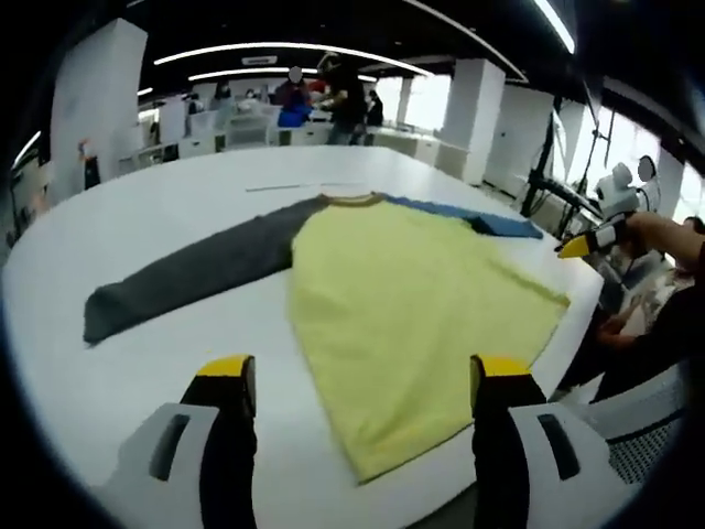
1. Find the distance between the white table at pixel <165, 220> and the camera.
Looks like 32.0 cm.
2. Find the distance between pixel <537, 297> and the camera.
Looks like 28.0 cm.
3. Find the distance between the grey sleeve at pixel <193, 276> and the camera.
Looks like 22.6 cm.
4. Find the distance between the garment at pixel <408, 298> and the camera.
Looks like 25.0 cm.
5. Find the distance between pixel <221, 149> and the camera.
Looks like 177.7 cm.
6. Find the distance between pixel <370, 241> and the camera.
Looks like 33.0 cm.
